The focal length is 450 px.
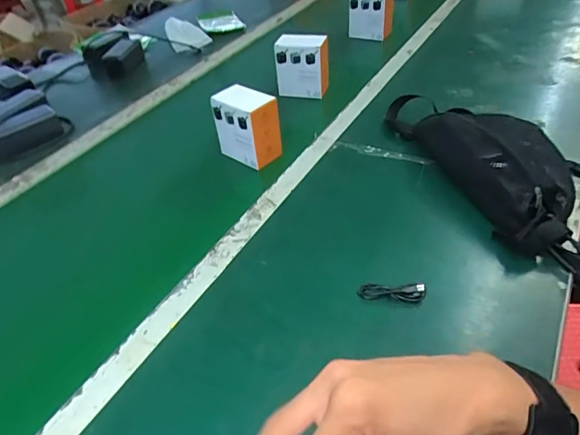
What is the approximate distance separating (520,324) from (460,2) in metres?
0.994

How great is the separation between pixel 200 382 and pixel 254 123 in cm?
41.7

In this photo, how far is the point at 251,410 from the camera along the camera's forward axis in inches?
18.08

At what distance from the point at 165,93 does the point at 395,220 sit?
25.55 inches

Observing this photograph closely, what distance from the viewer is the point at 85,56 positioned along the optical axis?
1.171m

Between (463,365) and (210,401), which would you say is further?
(210,401)

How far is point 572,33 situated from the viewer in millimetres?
978

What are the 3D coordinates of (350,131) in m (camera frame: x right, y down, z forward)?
(0.109, -0.156, 0.822)

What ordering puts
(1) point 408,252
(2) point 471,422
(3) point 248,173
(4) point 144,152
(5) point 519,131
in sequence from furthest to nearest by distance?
(4) point 144,152
(3) point 248,173
(5) point 519,131
(1) point 408,252
(2) point 471,422

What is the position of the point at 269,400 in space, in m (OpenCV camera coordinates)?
(-0.021, 0.190, 0.468)

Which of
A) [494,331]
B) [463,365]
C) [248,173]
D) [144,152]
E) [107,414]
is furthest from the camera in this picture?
[144,152]

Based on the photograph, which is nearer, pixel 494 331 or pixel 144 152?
pixel 494 331

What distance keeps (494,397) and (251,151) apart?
22.68 inches

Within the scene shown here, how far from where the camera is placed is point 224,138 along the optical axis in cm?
80.1

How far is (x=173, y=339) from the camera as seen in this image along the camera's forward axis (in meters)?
0.518

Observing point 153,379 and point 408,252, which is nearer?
point 153,379

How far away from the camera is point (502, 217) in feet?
1.904

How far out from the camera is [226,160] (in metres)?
0.843

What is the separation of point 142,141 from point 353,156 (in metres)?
0.549

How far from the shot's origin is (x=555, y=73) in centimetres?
86.9

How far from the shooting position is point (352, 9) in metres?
1.142

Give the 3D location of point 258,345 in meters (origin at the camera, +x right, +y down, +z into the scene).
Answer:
(-0.037, 0.148, 0.522)

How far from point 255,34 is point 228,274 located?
898mm
